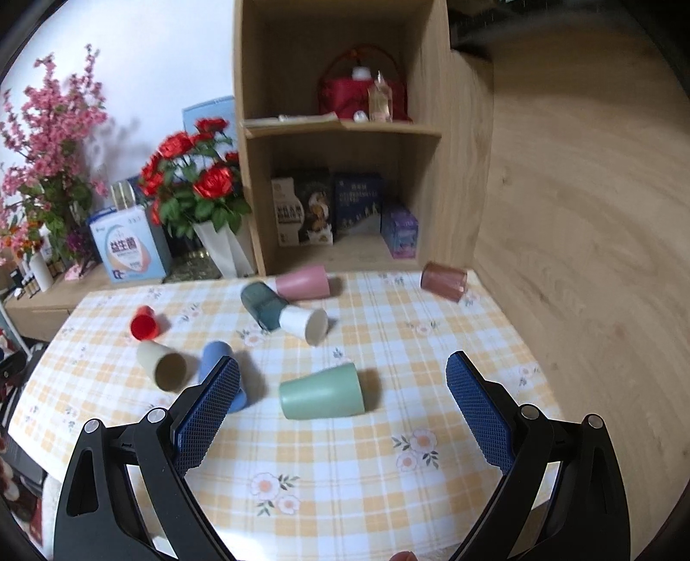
Give me the width of the white cup at column 305, row 324, please. Round it.
=> around 0.05 m
Need to know how long the white cup at column 305, row 324 is before moving on. Round it.
=> around 0.09 m
Is it the green cup at column 331, row 392 or the white cup at column 305, row 324 that's closer to the camera?
=> the green cup
What's the depth of the pink cup at column 307, row 283 in this frame? Round it.
=> around 0.53 m
Where along the depth axis is the blue cup at column 214, row 351, counting from the camera? Round it.
=> around 0.37 m
